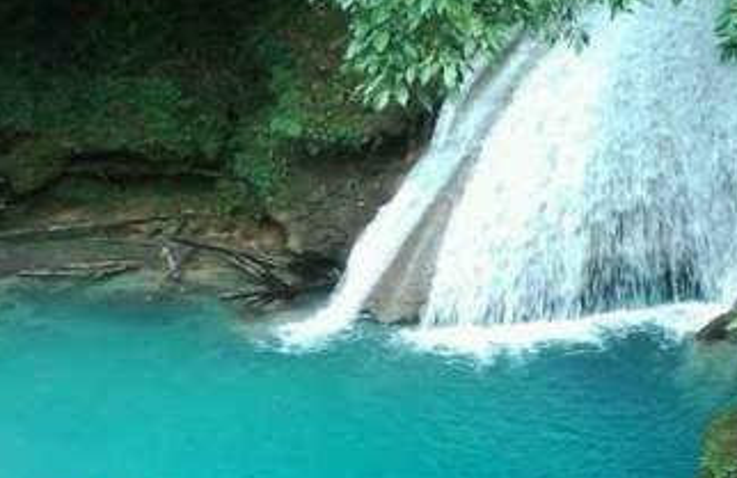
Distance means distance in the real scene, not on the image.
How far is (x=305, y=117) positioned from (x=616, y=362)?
3.08 m

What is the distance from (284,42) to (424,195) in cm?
189

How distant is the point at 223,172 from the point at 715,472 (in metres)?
5.41

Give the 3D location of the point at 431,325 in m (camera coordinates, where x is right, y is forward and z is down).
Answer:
(0.41, 8.97, 0.57)

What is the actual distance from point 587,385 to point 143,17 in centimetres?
513

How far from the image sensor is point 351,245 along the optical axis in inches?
380

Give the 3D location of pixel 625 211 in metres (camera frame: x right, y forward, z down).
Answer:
(1.70, 9.01, -0.18)

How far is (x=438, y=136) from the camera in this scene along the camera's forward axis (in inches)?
383

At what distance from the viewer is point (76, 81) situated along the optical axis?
1097 cm

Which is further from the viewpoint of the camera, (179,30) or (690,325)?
(179,30)

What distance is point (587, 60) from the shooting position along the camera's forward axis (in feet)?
30.6

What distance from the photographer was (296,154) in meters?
10.1

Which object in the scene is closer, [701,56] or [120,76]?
[701,56]

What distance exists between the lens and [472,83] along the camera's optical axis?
9.67 meters

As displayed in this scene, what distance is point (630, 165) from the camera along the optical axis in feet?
29.8

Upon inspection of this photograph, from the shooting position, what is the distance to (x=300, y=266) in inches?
379

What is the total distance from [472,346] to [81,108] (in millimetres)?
3993

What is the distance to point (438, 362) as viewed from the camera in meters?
8.46

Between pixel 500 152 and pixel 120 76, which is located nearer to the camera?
pixel 500 152

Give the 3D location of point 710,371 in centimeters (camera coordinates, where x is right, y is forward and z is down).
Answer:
(200, 793, 78)

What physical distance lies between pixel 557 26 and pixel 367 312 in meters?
4.24
